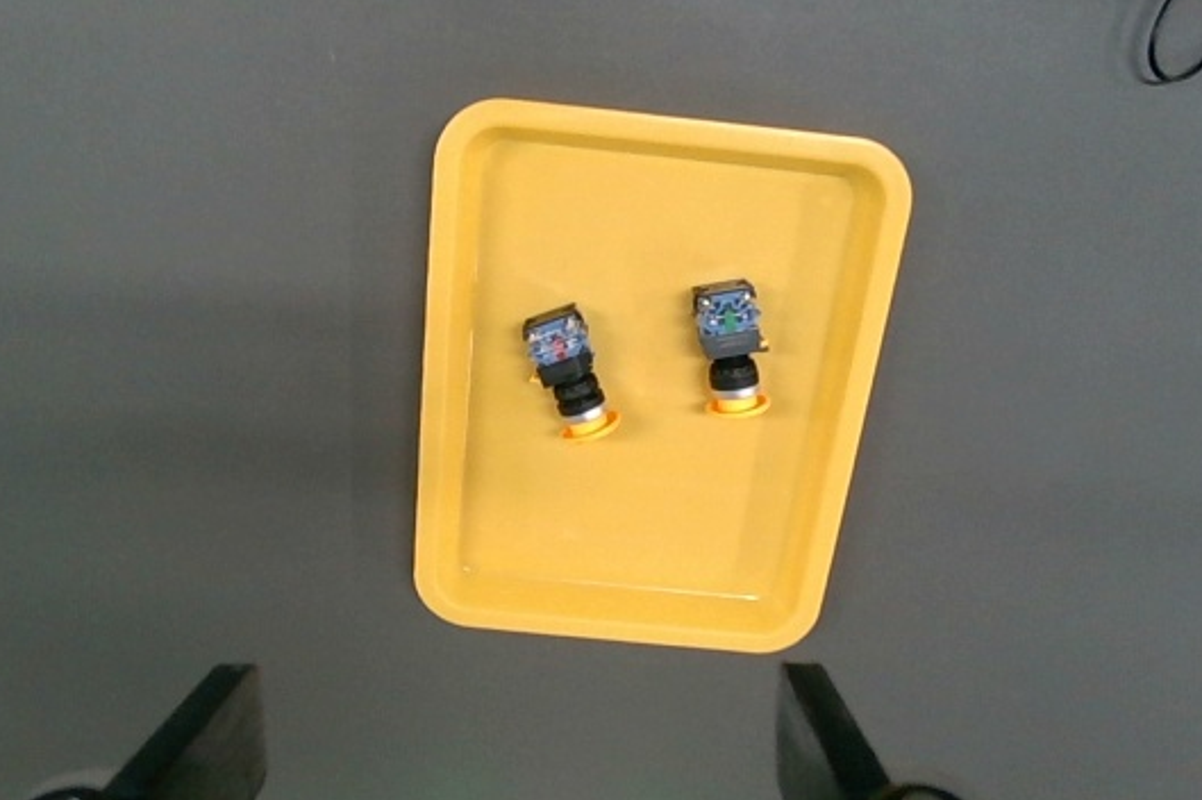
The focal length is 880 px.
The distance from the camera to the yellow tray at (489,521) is 58.5 cm.
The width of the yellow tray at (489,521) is 26.5 cm.
